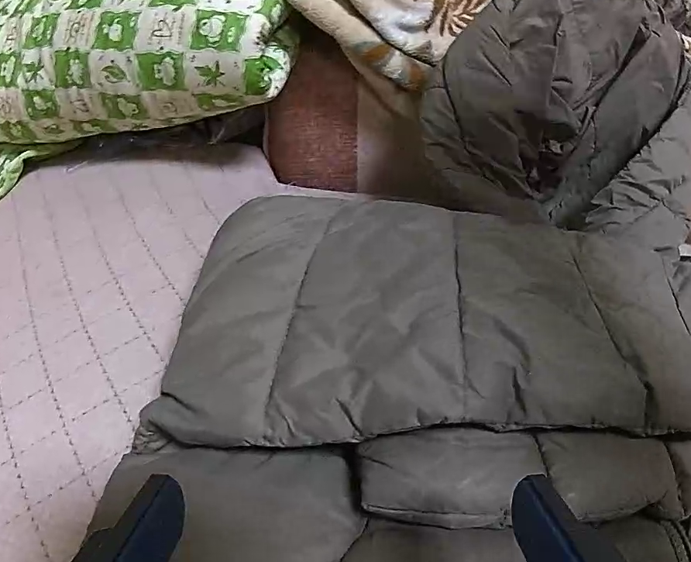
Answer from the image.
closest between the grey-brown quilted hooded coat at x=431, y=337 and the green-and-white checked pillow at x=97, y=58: grey-brown quilted hooded coat
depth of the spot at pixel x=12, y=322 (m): 0.28
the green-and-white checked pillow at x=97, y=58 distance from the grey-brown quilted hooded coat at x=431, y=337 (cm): 38
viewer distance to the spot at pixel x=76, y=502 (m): 0.18
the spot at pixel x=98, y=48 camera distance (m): 0.35
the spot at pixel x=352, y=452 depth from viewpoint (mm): 187
